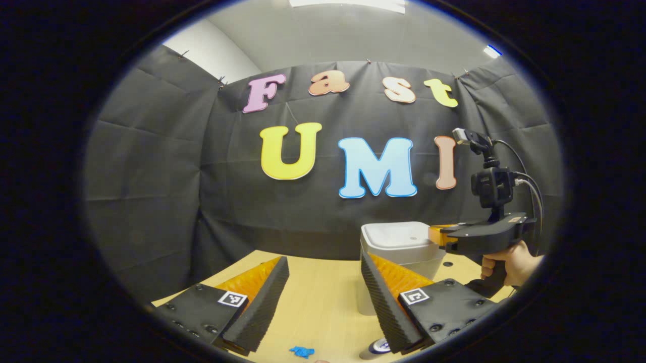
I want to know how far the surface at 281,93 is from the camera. around 33.7 in
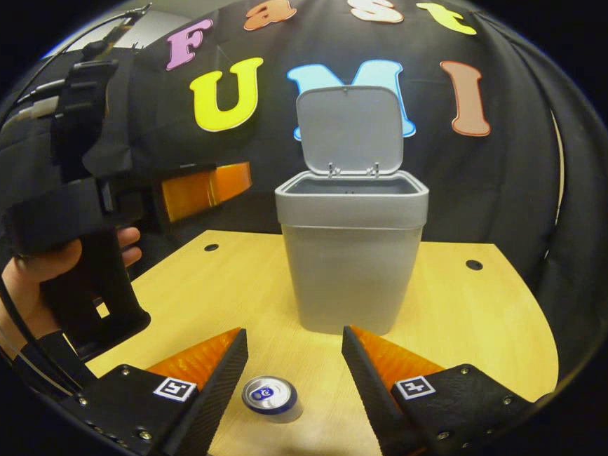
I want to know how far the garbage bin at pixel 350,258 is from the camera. around 10.9 in
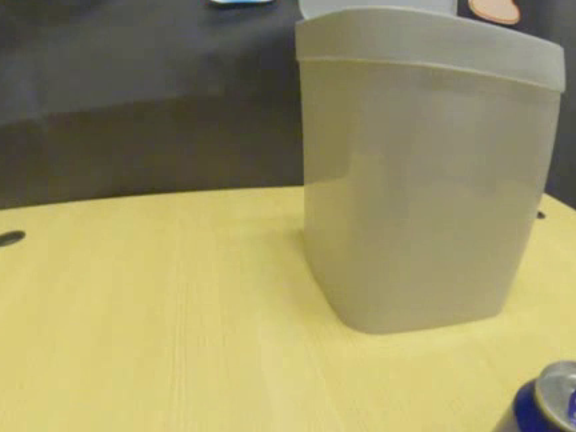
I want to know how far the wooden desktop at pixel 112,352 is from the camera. around 13.0 in
